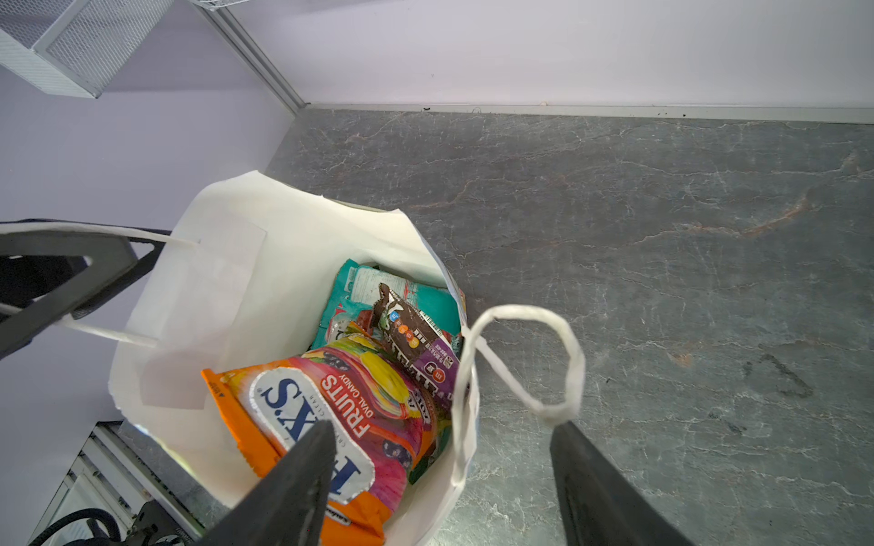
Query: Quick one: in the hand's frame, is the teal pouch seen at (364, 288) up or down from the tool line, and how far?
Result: down: 6.6 cm
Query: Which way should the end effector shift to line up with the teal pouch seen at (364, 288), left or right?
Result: left
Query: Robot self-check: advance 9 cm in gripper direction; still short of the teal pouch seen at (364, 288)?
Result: yes
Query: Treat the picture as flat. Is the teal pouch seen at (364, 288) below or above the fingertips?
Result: above
